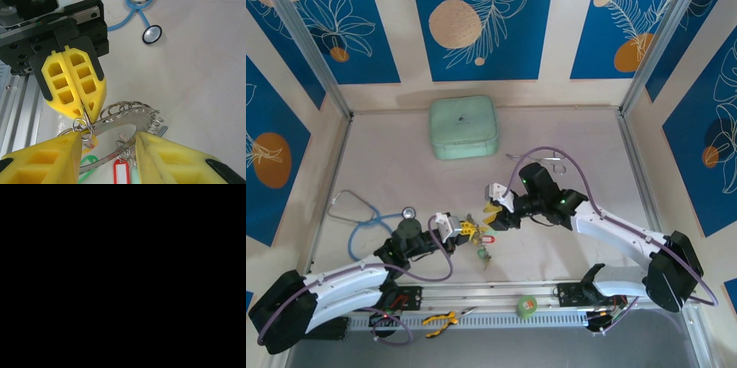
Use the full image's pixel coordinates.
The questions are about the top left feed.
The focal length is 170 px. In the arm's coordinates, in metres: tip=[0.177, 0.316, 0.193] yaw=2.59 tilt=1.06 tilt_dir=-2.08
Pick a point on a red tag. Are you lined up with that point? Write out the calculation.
Red tag: at (122, 173)
Going straight down, the gripper lands at: (117, 173)
Offset right in the picture ≈ 0.006 m
Offset up in the picture ≈ -0.001 m
Picture right, in the arm's axes = (cos(yaw), sin(yaw)) = (cos(2.59), sin(2.59)) = (-0.852, 0.524)
Picture up, in the arm's axes = (-sin(yaw), cos(yaw)) = (-0.524, -0.852)
Move = offset right · picture right + offset up · picture up = 0.006 · (-0.852, 0.524) + (-0.001) · (-0.524, -0.852) = (-0.005, 0.004) m
New position = tip + move = (0.177, 0.316) + (-0.005, 0.004) = (0.172, 0.320) m
Distance to move = √((-0.005)² + 0.004²) = 0.006 m
Lined up (within 0.02 m)? 0.006 < 0.02, so yes
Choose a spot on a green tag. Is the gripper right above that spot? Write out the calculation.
Green tag: at (88, 160)
Going straight down, the gripper lands at: (117, 173)
Offset right in the picture ≈ -0.043 m
Offset up in the picture ≈ 0.016 m
Picture right, in the arm's axes = (cos(yaw), sin(yaw)) = (cos(2.59), sin(2.59)) = (-0.852, 0.524)
Picture up, in the arm's axes = (-sin(yaw), cos(yaw)) = (-0.524, -0.852)
Move = offset right · picture right + offset up · picture up = -0.043 · (-0.852, 0.524) + 0.016 · (-0.524, -0.852) = (0.028, -0.036) m
New position = tip + move = (0.177, 0.316) + (0.028, -0.036) = (0.205, 0.280) m
Distance to move = √(0.028² + (-0.036)²) = 0.046 m
Lined up (within 0.02 m)? 0.046 ≥ 0.02, so no
